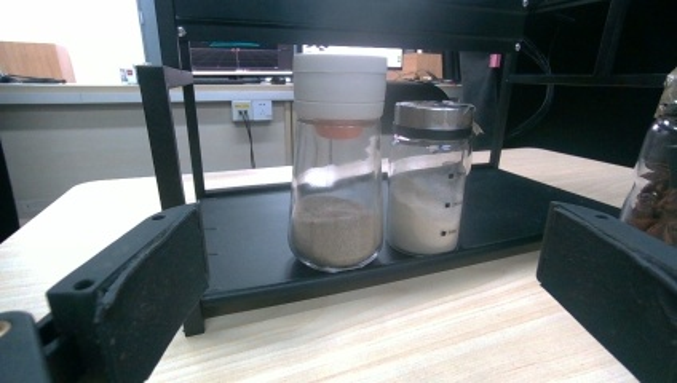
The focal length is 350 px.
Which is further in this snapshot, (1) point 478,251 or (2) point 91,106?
(2) point 91,106

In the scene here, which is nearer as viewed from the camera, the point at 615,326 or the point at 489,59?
the point at 615,326

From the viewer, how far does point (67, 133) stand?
1.422 meters

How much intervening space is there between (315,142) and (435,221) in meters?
0.121

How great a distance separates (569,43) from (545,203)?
160.5 centimetres

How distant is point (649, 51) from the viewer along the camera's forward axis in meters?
1.337

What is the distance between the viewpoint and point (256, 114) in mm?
1666

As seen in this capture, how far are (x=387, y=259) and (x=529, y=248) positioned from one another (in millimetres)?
149

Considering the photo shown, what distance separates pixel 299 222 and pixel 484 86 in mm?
1644

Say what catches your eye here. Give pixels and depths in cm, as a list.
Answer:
- white-capped jar (337, 160): 23.6 cm

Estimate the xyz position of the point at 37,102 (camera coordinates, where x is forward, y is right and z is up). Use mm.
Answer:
(1345, -1176, 352)

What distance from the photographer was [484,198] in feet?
1.432

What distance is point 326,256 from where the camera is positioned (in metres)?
0.253

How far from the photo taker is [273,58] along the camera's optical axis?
1984mm

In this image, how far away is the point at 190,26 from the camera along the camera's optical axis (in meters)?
0.337

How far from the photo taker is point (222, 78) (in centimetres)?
176.7

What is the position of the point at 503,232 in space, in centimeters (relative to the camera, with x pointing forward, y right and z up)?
(34.0, 16.2, -3.9)

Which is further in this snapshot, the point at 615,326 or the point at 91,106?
the point at 91,106
